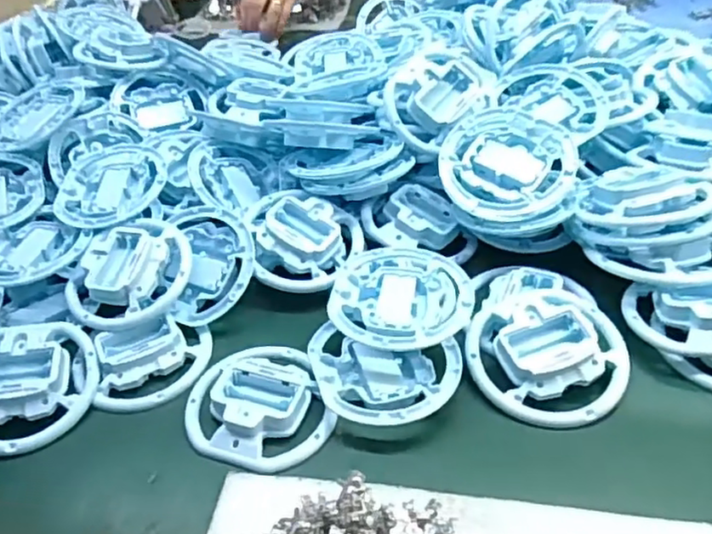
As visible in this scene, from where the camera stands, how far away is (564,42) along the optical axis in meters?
0.666

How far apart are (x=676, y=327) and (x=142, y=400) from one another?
0.388 metres

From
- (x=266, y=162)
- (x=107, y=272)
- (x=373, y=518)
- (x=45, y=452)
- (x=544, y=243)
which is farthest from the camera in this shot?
(x=266, y=162)

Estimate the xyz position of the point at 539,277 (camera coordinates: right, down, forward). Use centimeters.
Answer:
(14.3, 0.8, 51.3)

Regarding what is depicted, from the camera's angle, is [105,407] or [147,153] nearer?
[105,407]

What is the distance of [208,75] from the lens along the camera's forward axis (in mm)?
701

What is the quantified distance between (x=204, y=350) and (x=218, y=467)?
109mm

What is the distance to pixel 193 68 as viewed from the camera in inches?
27.38

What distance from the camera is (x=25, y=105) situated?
2.150 ft

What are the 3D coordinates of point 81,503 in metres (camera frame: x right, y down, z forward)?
(-0.174, 0.149, 0.397)

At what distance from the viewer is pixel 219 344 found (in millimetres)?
499

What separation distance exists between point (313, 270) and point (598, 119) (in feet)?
0.965

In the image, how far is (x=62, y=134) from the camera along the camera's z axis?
609 millimetres

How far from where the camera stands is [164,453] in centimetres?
42.0

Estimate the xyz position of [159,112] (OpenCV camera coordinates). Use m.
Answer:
(-0.215, -0.169, 0.676)

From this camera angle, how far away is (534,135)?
545mm

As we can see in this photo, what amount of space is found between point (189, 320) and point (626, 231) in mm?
346

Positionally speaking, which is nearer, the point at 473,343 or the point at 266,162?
the point at 473,343

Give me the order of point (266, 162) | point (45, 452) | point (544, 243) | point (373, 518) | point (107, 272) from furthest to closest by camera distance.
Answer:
1. point (266, 162)
2. point (544, 243)
3. point (107, 272)
4. point (45, 452)
5. point (373, 518)

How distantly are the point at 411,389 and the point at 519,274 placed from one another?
0.143m

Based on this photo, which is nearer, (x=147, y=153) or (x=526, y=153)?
(x=526, y=153)

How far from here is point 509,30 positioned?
0.678 metres

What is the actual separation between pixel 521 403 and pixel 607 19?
1.548ft
